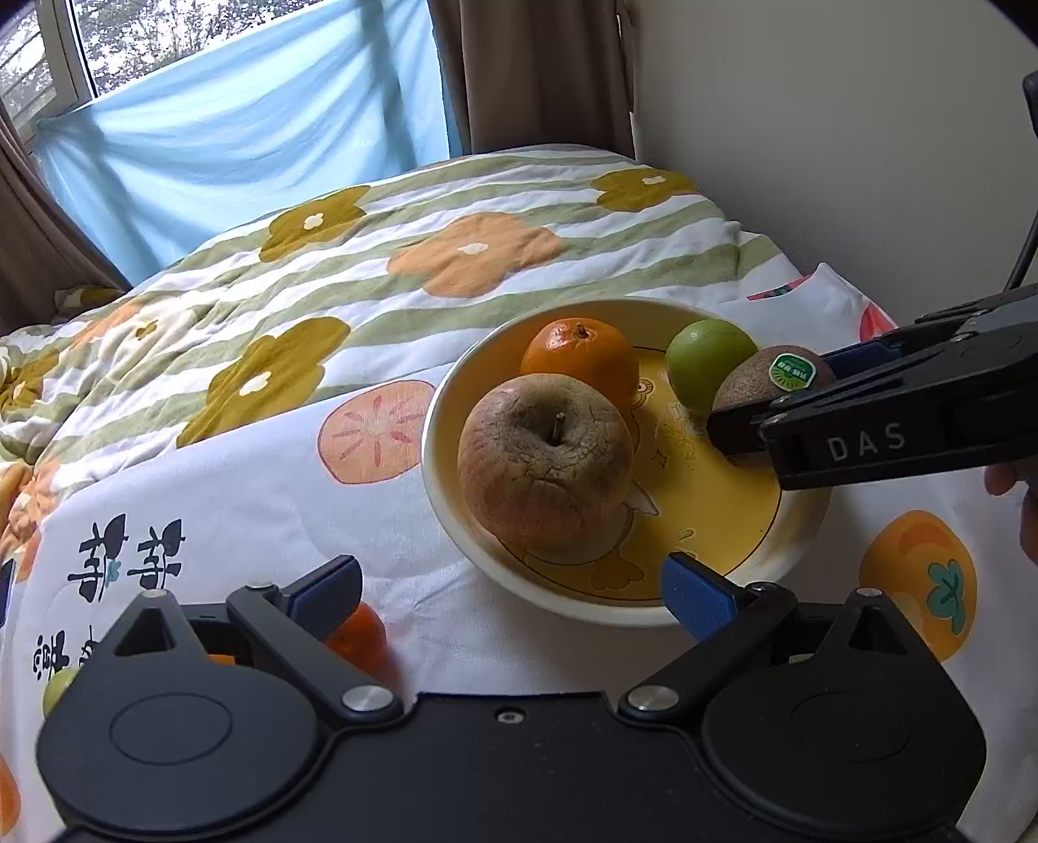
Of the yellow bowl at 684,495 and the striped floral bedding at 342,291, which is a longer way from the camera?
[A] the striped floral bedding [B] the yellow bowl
A
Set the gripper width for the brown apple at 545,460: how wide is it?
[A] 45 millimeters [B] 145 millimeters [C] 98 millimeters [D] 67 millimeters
D
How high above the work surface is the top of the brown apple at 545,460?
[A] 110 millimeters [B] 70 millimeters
B
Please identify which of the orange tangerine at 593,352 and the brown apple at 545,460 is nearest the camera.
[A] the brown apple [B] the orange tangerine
A
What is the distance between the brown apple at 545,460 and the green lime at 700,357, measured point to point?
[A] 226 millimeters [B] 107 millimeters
B
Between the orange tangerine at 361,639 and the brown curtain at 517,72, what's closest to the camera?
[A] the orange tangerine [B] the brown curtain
A
